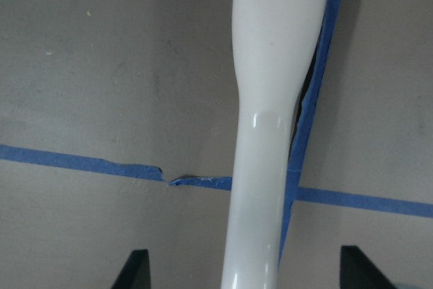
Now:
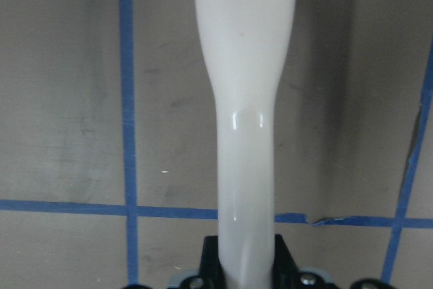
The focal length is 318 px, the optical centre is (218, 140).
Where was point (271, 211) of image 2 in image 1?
moved
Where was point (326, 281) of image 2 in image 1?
on the gripper
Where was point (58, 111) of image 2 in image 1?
out of view
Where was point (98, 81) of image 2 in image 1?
out of view
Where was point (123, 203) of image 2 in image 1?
out of view
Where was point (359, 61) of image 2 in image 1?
out of view
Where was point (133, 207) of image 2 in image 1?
out of view
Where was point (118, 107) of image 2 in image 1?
out of view
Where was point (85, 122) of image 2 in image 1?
out of view
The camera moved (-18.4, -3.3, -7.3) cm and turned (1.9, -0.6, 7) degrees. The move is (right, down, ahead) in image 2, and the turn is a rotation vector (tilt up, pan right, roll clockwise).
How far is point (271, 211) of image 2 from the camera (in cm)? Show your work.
Same point in image 1: it moved, so can't triangulate
Estimated depth ≈ 12.5 cm
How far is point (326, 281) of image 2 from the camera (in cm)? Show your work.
Same point in image 1: it moves with the camera, so can't triangulate
Estimated depth ≈ 11.3 cm
